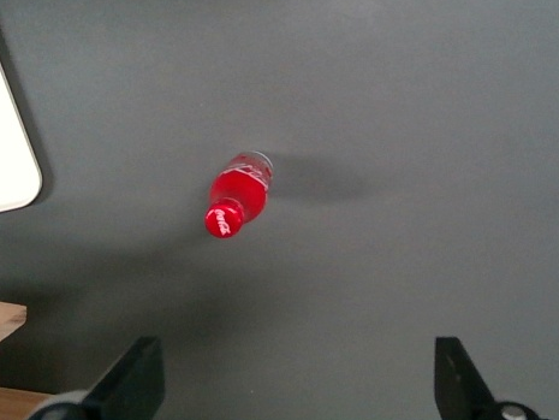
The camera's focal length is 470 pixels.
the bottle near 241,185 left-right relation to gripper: left
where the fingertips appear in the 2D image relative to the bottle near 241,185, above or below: below
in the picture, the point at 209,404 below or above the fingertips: below
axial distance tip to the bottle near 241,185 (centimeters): 24.8
